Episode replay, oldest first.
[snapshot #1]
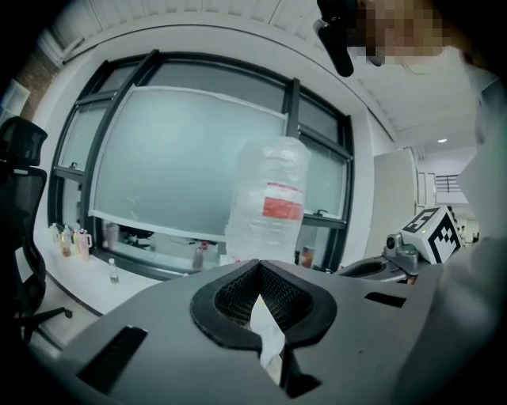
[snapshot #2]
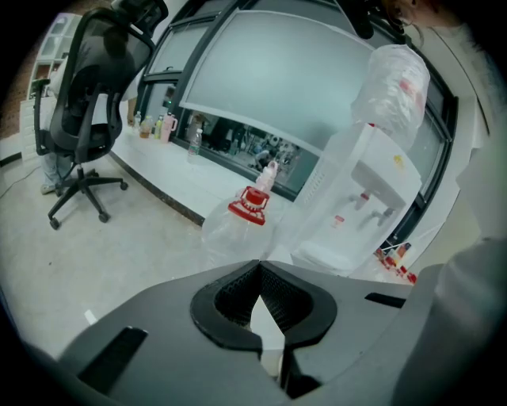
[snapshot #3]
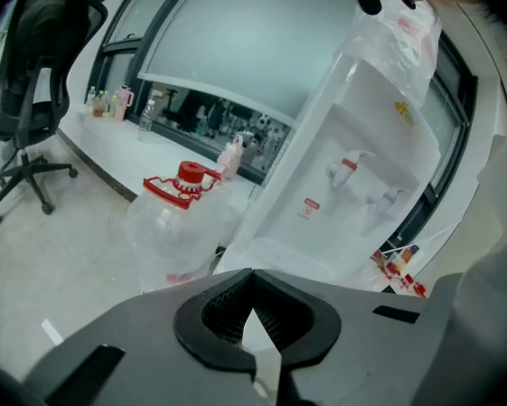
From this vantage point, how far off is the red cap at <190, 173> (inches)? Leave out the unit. 10.9
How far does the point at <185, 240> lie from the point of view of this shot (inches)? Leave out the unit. 11.2
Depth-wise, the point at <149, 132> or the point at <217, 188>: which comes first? point at <217, 188>
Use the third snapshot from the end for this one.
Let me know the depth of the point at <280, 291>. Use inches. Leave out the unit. 2.8
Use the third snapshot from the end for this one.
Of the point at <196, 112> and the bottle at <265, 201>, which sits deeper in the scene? point at <196, 112>
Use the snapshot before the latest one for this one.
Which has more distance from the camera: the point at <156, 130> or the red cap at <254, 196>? point at <156, 130>
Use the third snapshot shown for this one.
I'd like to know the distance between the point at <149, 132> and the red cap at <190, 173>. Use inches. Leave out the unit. 23.7
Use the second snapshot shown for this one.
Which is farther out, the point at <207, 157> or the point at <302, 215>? point at <207, 157>
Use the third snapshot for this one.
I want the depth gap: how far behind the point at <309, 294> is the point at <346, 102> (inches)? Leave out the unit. 3.6
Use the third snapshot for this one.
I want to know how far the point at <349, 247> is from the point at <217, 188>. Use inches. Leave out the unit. 14.9
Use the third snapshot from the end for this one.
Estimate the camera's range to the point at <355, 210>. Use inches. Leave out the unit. 41.9
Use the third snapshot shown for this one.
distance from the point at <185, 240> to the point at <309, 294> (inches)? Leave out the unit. 11.5
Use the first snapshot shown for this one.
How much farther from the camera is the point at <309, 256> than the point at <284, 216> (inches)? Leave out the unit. 40.3
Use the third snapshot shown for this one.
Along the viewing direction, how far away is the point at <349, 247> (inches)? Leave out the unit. 10.8
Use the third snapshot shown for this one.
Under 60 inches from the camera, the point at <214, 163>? yes
